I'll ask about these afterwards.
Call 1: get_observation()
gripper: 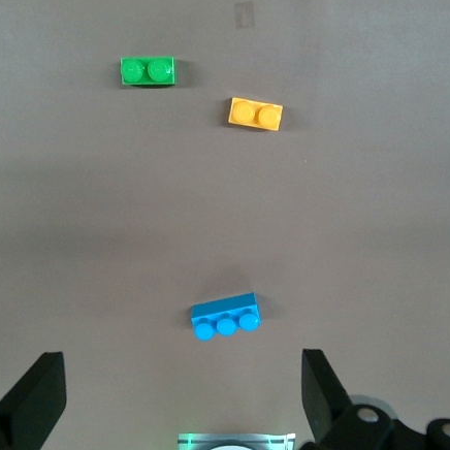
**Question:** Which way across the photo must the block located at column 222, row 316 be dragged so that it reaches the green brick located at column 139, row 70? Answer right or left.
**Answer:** left

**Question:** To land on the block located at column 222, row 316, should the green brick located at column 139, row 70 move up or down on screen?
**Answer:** down

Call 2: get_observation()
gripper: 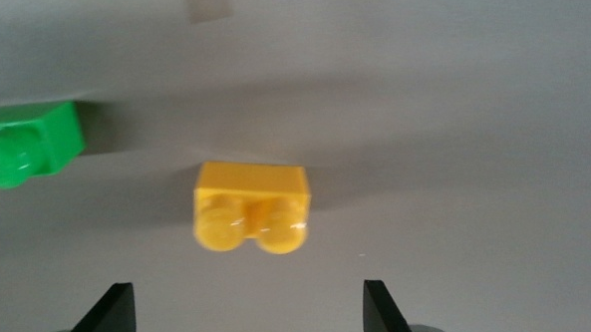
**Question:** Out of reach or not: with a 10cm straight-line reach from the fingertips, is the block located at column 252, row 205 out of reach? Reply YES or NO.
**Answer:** NO

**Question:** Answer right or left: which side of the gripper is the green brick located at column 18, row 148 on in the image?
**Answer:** left

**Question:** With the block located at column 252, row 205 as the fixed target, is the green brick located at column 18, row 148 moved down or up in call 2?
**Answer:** down

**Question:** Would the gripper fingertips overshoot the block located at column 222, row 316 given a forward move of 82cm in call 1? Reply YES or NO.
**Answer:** YES

